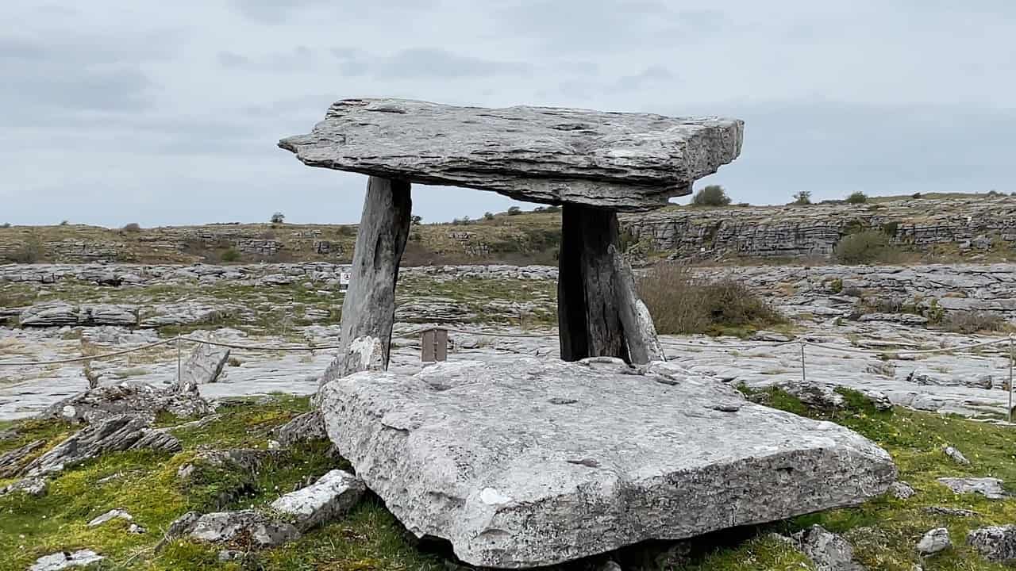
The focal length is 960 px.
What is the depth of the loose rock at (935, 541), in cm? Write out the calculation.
Edge pixels: (916, 545), (950, 536)
True span ≈ 23.8 cm
Span in pixels = √((950 - 916)² + (545 - 536)²) = 35 px
Distance = focal length × true span / span in pixels = 960 × 23.8 / 35 = 652.8 cm
